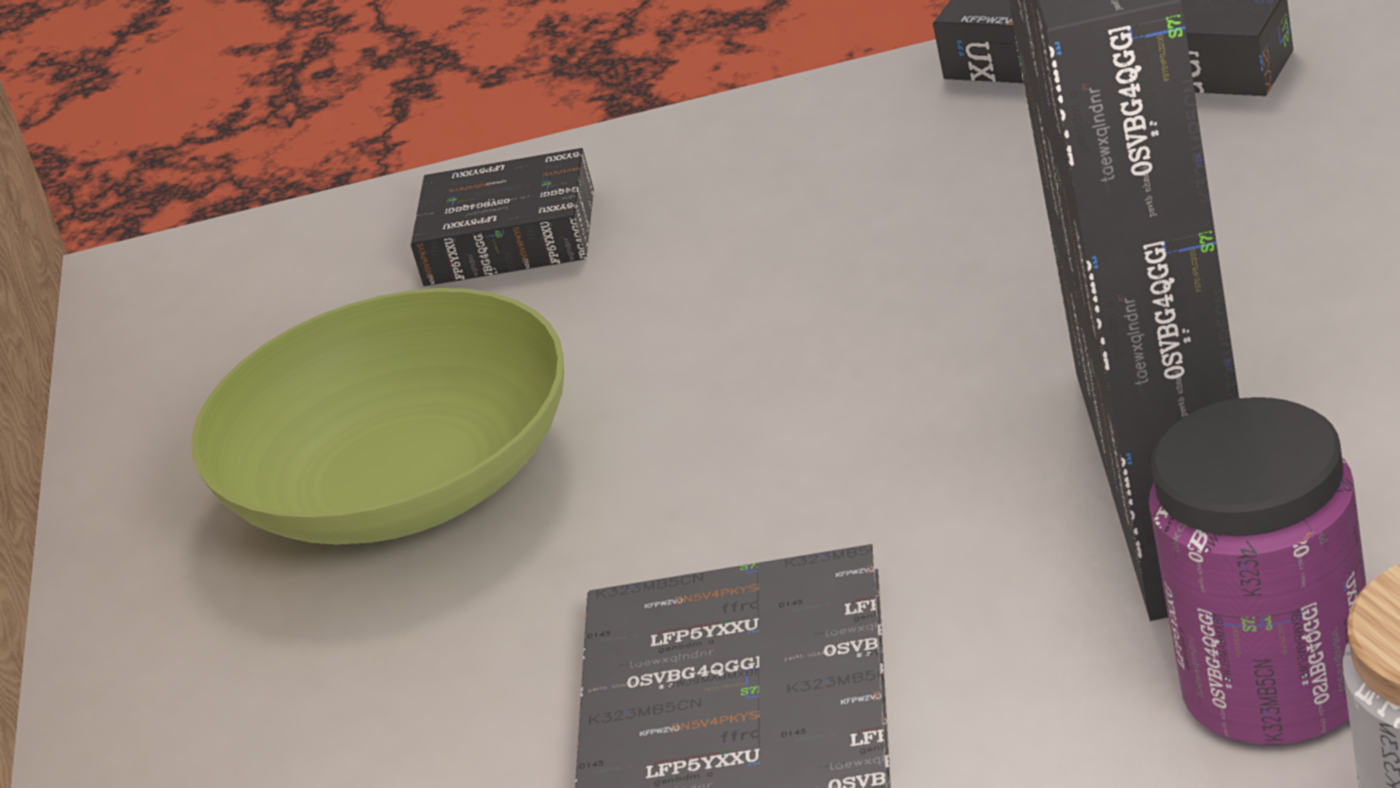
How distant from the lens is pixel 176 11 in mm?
3534

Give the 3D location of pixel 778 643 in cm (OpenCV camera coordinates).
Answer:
(3.3, 10.6, 137.0)

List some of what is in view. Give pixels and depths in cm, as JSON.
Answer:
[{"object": "jar", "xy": [1258, 566], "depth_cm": 121.7}, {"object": "bowl", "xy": [381, 415], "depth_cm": 159.8}]

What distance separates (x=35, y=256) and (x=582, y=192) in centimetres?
29.9

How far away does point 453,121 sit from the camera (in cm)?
319.3

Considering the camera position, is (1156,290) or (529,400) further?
(529,400)

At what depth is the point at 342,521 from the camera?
4.800ft

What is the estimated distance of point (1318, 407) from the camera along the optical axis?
1449 mm

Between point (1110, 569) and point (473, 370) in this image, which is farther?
point (473, 370)

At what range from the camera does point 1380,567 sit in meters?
1.350

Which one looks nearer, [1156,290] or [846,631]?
[1156,290]

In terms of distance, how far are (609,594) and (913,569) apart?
13.4 cm

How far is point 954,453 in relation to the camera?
1.479 meters

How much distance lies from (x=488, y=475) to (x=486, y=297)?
142 mm

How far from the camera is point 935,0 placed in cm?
318.4

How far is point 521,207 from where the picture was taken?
5.544ft

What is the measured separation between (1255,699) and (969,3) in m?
0.596

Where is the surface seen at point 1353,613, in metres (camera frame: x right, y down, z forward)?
(0.234, 0.078, 1.155)
